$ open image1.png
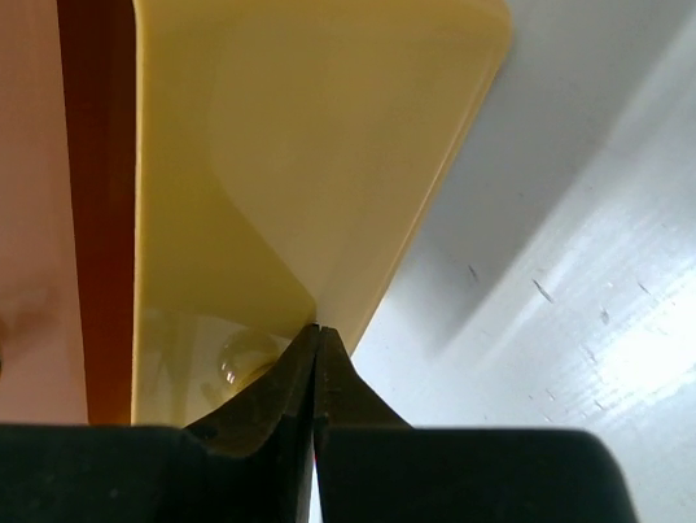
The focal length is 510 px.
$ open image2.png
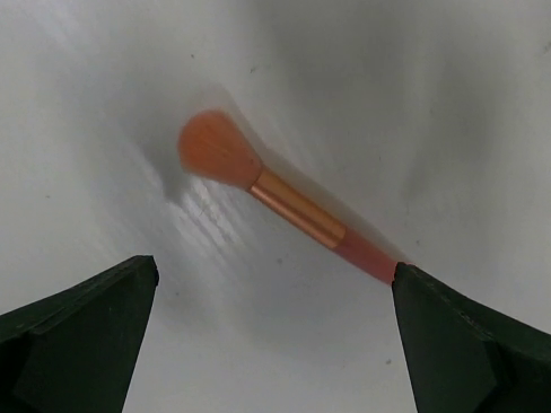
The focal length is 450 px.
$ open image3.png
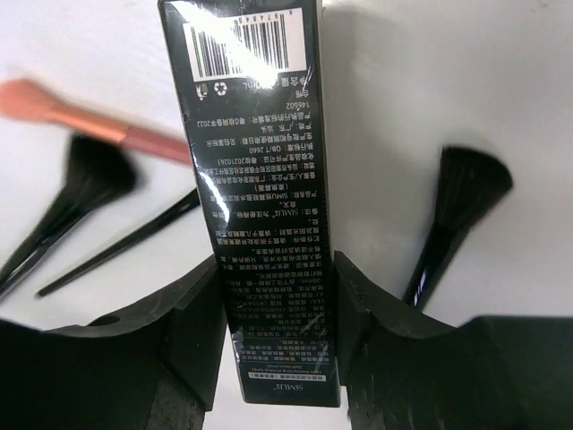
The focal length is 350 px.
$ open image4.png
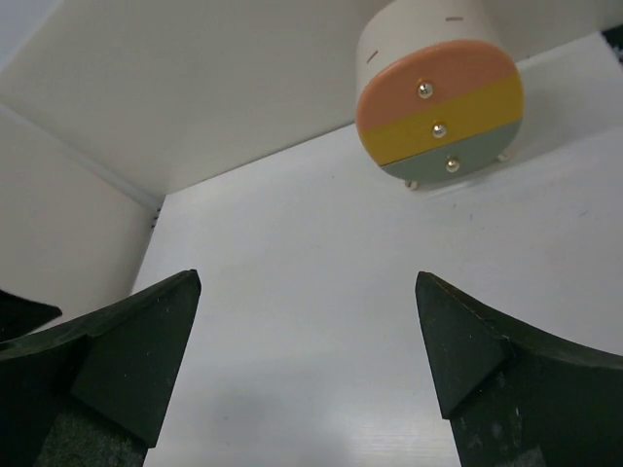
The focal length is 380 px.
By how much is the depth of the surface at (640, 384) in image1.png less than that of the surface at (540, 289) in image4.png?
29 cm
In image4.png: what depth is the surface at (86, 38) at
74 cm
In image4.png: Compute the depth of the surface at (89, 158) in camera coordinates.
103 cm
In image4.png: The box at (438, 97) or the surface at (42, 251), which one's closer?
The box at (438, 97)
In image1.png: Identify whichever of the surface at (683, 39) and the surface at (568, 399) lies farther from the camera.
The surface at (568, 399)
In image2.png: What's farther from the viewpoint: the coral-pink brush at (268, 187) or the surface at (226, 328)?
The surface at (226, 328)
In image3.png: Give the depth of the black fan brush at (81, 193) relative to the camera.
17 cm
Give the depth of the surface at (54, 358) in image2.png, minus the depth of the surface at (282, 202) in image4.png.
-76 cm
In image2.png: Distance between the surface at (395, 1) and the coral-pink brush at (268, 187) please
7 cm
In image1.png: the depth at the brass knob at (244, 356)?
15 cm
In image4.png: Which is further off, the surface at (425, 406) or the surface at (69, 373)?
The surface at (425, 406)
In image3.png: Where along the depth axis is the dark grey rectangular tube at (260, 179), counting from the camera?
11 cm
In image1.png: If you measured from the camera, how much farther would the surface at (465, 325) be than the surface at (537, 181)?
5 cm
